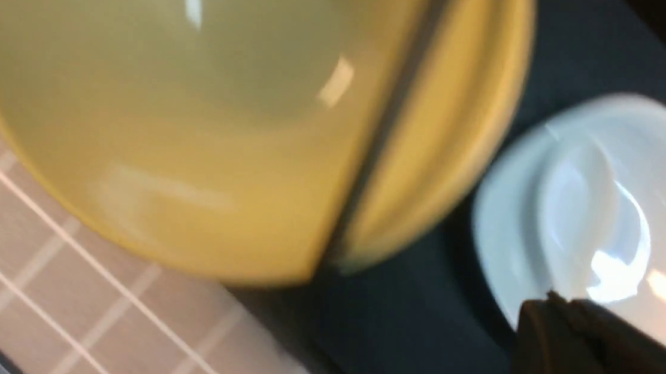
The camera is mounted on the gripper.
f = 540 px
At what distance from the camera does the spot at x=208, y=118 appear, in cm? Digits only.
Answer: 28.8
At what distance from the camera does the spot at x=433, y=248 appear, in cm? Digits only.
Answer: 29.8
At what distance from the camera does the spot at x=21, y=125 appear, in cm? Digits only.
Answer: 22.9
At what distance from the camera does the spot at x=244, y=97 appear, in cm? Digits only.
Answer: 29.5
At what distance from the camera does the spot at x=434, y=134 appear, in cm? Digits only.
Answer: 24.0
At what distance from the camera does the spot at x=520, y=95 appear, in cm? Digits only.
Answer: 29.6
